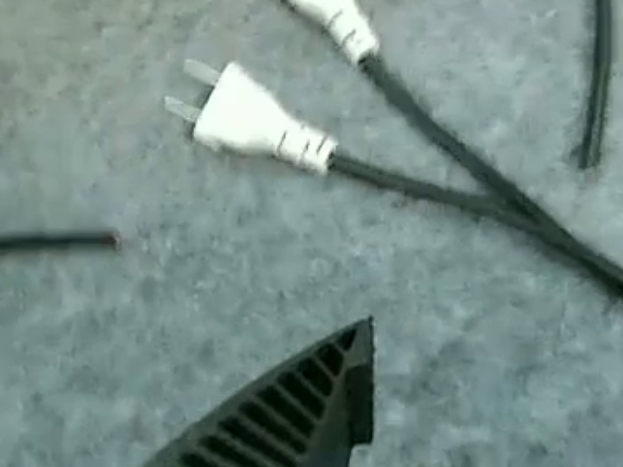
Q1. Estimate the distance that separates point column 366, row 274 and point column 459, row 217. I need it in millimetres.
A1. About 30 millimetres apart.

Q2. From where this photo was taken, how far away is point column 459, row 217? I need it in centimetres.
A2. It's 21.0 centimetres away.

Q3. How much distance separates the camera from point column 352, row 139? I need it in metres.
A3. That's 0.224 metres.

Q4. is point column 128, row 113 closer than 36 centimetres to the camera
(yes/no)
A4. yes

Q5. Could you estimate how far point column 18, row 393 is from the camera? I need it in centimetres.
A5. 23.7 centimetres.

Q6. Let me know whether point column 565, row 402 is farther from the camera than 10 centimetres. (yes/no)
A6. yes

